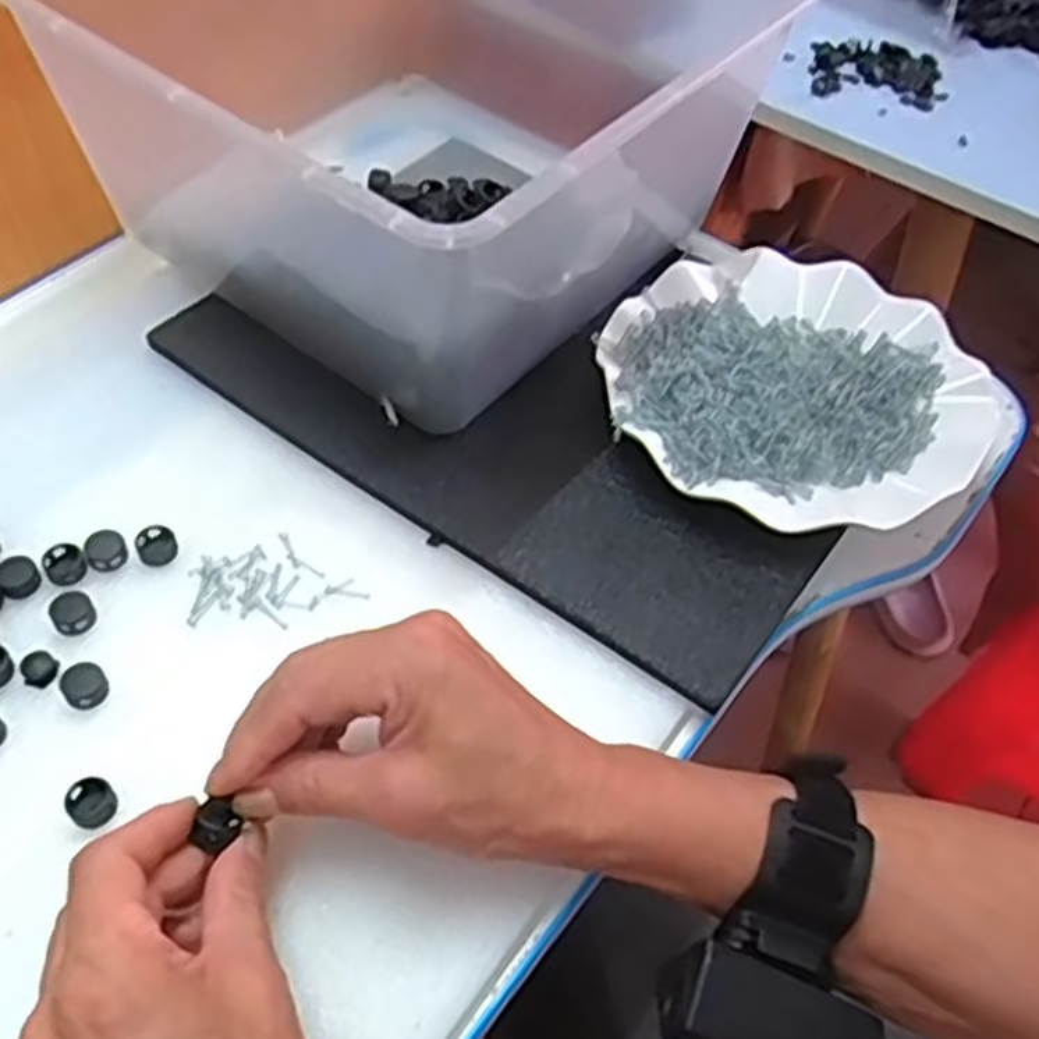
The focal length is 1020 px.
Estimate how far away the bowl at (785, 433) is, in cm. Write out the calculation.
Edge pixels: (606, 395), (1002, 395)
Physical span ~ 19.3 cm
Apparent span = 1002 - 606 = 396 px
Distance = focal length * physical span / apparent span = 1020 * 19.3 / 396 = 49.7 cm
